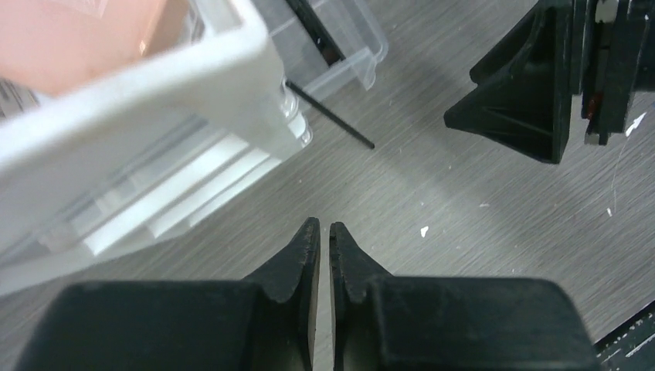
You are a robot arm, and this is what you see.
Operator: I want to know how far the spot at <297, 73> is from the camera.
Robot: 0.324 m.
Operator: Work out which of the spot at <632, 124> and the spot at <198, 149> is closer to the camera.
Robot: The spot at <198, 149>.
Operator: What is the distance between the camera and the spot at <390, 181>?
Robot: 0.326 m.
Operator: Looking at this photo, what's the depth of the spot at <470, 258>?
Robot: 0.327 m.
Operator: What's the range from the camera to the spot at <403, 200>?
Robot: 0.326 m.
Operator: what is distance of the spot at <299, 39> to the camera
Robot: 0.324 m.
